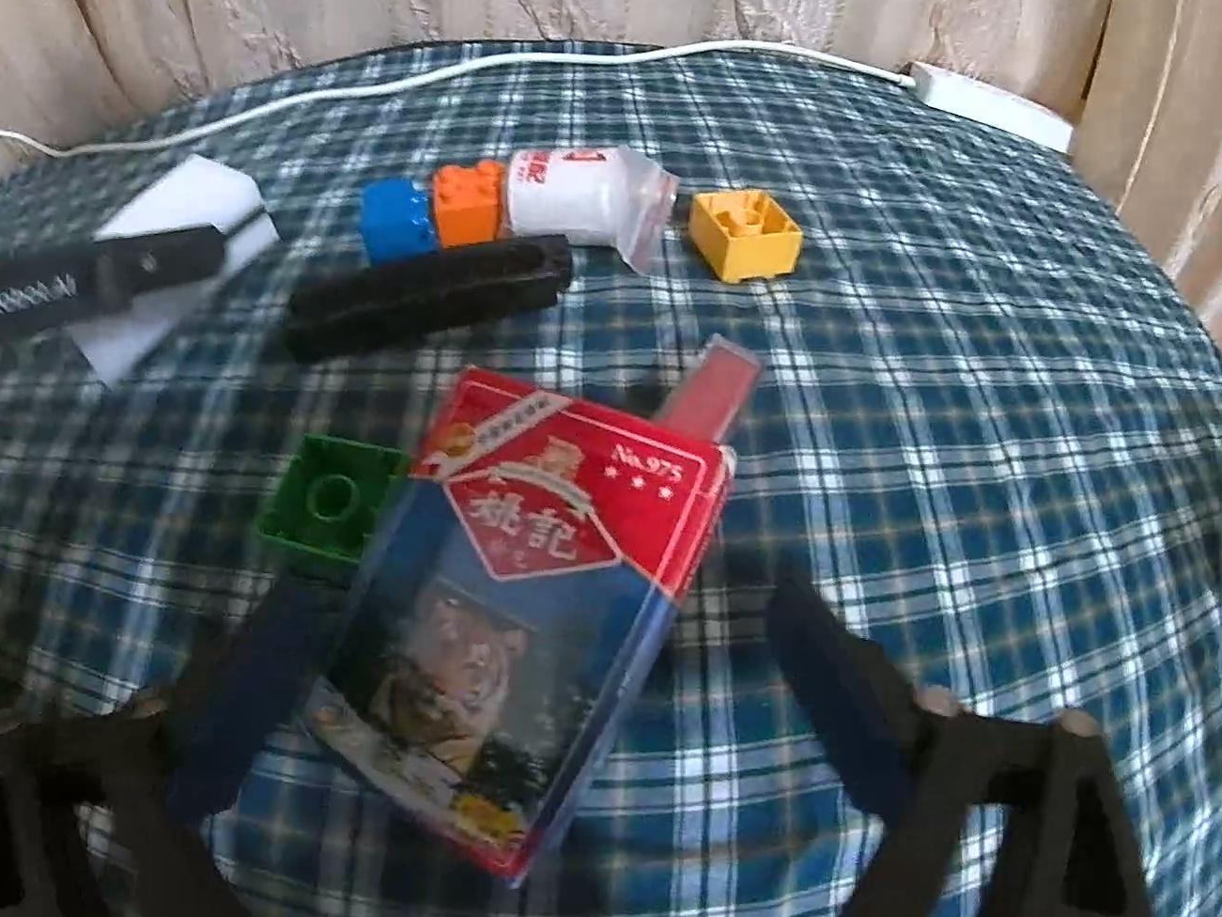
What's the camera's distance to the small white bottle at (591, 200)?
around 18.7 cm

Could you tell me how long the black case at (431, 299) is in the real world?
around 10.1 cm

